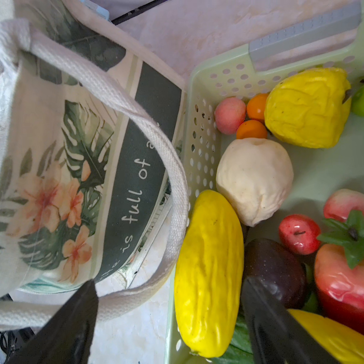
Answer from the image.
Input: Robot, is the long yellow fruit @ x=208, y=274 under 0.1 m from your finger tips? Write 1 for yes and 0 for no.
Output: 1
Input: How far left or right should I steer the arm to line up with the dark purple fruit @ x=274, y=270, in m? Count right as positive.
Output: +0.087
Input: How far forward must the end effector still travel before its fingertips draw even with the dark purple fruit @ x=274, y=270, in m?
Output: 0.051
